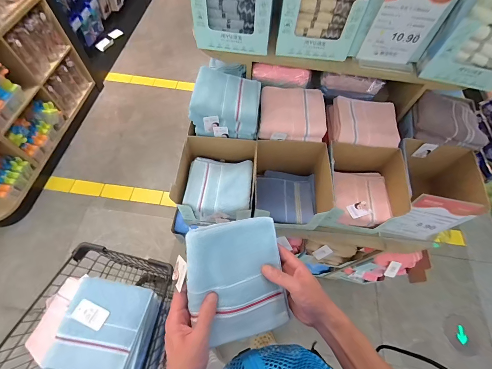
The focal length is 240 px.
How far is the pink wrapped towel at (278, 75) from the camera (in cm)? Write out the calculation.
Opposite edges: (252, 72), (310, 80)
Actual size ≈ 17.8 cm
Size in pixels = √((310 − 252)² + (80 − 72)²) = 59 px
Distance = focal length × actual size / size in pixels = 240 × 17.8 / 59 = 72.4 cm
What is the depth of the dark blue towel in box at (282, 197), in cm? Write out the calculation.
Opposite edges: (256, 197), (315, 197)
Actual size ≈ 18.5 cm
Size in pixels = 315 − 256 = 59 px
Distance = focal length × actual size / size in pixels = 240 × 18.5 / 59 = 75.3 cm
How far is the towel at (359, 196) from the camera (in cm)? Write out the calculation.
Opposite edges: (334, 199), (389, 199)
Actual size ≈ 16.5 cm
Size in pixels = 389 − 334 = 55 px
Distance = focal length × actual size / size in pixels = 240 × 16.5 / 55 = 72.0 cm
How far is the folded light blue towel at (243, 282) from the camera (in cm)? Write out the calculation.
Opposite edges: (222, 223), (243, 339)
Actual size ≈ 19.1 cm
Size in pixels = √((243 − 222)² + (339 − 223)²) = 118 px
Distance = focal length × actual size / size in pixels = 240 × 19.1 / 118 = 38.8 cm
